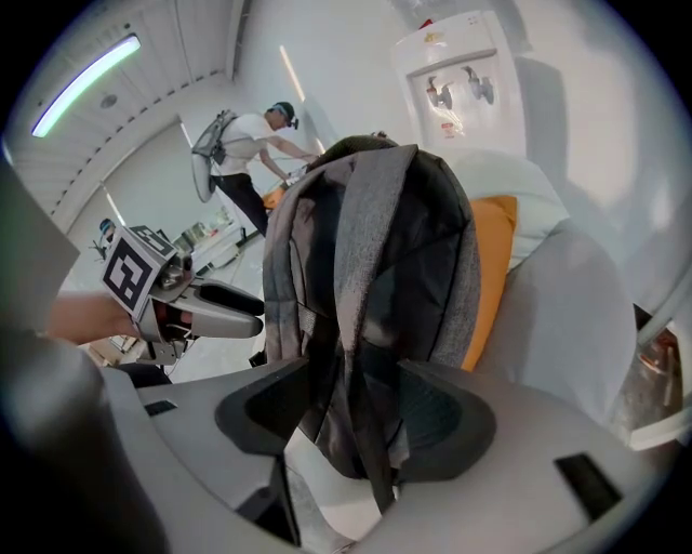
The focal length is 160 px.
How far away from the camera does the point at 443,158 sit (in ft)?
0.874

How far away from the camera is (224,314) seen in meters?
0.148

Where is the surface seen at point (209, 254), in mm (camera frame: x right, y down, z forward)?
(-2265, -375, 2110)

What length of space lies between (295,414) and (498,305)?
0.254 m

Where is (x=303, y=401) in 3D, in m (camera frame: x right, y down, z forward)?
(-0.028, 0.074, 0.082)

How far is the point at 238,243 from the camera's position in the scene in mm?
2378

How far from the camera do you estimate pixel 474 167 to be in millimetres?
215

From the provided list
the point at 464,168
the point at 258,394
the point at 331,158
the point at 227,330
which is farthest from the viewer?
the point at 464,168

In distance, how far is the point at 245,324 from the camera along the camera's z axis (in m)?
0.160

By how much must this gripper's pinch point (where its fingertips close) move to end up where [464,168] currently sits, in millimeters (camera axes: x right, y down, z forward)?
(217, -256, 123)

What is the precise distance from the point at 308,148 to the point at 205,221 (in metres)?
2.122

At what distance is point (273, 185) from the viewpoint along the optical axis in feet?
6.911

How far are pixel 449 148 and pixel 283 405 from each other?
566mm

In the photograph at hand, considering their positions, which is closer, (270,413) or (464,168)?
(270,413)

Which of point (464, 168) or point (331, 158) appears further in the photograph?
point (464, 168)

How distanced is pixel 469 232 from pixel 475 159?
252 mm

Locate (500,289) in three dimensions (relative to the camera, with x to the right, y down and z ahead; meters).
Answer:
(0.196, 0.015, 0.169)

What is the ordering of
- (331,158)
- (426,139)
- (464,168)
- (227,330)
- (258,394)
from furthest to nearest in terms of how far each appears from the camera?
1. (426,139)
2. (464,168)
3. (331,158)
4. (227,330)
5. (258,394)

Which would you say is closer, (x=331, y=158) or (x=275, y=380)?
(x=275, y=380)

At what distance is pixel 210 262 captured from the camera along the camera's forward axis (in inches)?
85.11

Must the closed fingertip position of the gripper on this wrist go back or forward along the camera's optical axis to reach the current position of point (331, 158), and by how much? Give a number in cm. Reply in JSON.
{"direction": "forward", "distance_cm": 8.1}

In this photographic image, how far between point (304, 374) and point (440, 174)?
0.537 ft

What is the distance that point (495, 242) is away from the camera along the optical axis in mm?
170

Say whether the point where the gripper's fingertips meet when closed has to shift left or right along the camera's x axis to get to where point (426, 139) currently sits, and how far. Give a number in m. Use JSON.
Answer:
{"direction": "right", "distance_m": 0.215}

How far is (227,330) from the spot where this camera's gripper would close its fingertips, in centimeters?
14.2

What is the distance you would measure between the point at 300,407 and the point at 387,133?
1047mm

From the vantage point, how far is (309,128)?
3.504 feet
